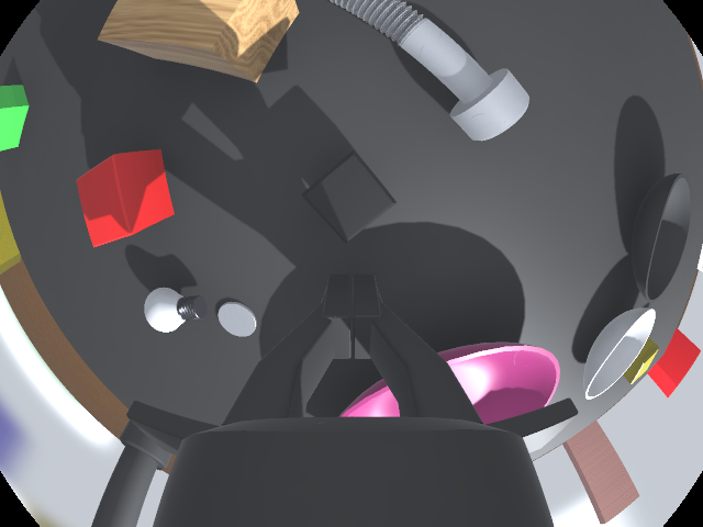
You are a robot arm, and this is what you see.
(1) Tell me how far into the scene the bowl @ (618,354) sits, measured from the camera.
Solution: Approx. 0.150 m.
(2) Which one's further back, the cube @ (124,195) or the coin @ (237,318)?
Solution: The coin.
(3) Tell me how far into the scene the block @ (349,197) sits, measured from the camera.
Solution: Approx. 0.079 m.
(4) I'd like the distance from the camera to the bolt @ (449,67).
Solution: Approx. 0.062 m.
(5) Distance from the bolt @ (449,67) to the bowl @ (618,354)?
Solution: Approx. 0.316 m.
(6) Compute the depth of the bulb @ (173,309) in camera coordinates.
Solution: Approx. 0.101 m.
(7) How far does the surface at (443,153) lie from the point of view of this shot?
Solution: Approx. 0.094 m.
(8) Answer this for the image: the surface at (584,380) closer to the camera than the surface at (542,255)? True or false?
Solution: False.
